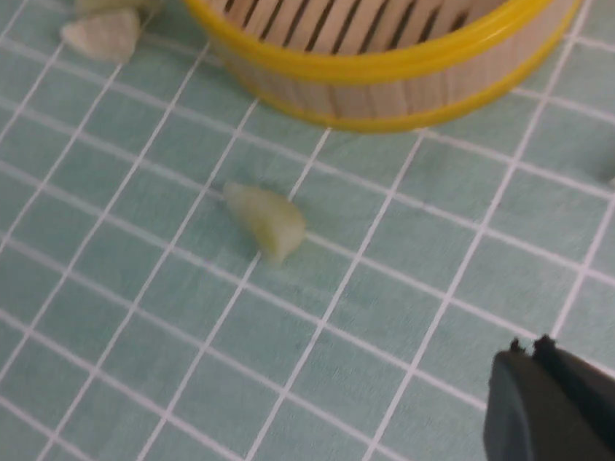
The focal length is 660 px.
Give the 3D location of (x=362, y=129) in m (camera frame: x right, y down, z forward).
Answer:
(0.029, -0.054, 0.355)

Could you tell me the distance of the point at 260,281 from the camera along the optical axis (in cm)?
34.2

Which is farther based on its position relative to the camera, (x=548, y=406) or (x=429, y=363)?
(x=429, y=363)

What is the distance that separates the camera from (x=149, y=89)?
0.401 meters

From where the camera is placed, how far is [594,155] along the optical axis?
0.330m

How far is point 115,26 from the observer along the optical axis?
415mm

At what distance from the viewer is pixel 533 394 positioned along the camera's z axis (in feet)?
0.313

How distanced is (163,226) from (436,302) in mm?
154

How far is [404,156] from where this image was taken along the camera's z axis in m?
0.351

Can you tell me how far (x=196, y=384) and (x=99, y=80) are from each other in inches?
8.10

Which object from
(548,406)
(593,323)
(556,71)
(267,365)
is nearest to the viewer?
(548,406)

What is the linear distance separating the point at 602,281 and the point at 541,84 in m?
0.107

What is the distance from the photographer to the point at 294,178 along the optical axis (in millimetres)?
359

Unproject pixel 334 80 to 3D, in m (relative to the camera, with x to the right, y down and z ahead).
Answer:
(0.012, -0.070, 0.311)

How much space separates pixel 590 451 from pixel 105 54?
1.306ft

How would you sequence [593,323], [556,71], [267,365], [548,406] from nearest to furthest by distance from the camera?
[548,406] → [593,323] → [267,365] → [556,71]

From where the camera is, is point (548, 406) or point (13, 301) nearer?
point (548, 406)

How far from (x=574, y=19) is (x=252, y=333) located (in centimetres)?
23.5

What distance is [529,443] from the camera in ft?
0.280

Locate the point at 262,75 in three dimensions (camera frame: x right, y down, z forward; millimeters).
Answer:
(-23, -79, 337)

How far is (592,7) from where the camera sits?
0.359 metres

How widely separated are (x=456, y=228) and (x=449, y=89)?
0.221 feet
